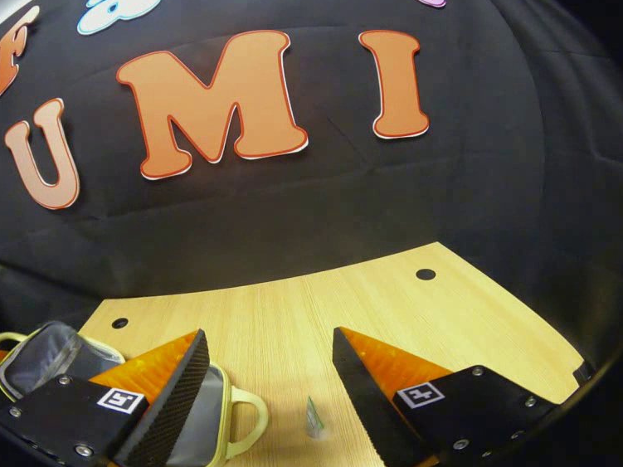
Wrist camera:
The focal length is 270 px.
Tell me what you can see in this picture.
Two gripper fingers with orange pads reach over a light wooden table holding a grey case with yellow-green trim and a small pointed object, in front of a black backdrop with large orange letters.
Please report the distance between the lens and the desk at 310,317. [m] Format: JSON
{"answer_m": 0.575}
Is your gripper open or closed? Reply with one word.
Open
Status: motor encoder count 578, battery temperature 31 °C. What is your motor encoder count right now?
My motor encoder count is 578.
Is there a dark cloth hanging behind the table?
Yes, there is.
